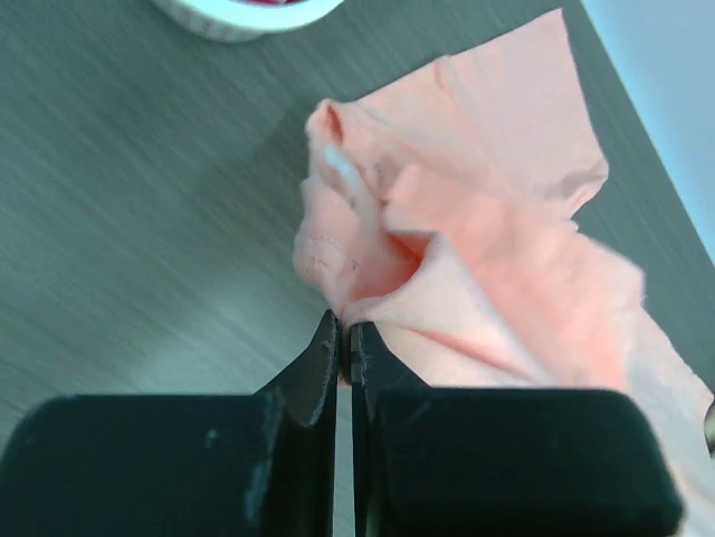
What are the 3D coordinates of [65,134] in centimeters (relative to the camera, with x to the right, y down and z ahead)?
(-17.1, -7.9, 25.2)

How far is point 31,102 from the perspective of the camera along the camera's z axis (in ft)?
0.80

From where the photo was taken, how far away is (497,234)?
309mm

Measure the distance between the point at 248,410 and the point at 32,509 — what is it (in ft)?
0.05

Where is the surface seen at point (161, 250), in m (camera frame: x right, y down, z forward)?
(-0.126, -0.013, 0.280)

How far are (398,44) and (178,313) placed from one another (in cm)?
26.3

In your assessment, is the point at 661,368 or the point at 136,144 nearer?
the point at 136,144

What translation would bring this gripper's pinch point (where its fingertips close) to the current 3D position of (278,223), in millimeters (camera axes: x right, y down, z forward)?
(-53, -52, 163)

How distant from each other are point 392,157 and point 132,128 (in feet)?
0.59

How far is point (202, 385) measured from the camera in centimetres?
29.7

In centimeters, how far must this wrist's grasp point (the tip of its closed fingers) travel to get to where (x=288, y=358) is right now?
18.6

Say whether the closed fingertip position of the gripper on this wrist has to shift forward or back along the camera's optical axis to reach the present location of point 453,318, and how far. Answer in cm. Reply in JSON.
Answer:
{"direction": "forward", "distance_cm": 3.9}

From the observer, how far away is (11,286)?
0.25 m

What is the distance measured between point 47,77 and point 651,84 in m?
0.57

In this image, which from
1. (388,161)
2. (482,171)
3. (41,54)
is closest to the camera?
(41,54)

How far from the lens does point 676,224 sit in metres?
0.54

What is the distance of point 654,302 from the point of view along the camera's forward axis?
52.6 centimetres

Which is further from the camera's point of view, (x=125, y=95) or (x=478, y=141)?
(x=478, y=141)

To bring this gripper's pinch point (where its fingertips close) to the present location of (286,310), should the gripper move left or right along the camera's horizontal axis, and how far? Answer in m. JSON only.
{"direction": "left", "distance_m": 0.049}

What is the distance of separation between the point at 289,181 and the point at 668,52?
1.401ft

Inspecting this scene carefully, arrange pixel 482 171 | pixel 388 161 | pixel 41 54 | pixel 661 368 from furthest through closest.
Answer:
pixel 661 368 → pixel 482 171 → pixel 388 161 → pixel 41 54

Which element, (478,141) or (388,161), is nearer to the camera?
(388,161)

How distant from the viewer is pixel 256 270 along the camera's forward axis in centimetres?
30.8

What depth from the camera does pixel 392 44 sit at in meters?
0.34

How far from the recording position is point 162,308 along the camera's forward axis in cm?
28.2

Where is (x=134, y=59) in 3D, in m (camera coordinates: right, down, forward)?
(-0.137, -0.129, 0.266)

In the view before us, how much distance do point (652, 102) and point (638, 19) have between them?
3.85 inches
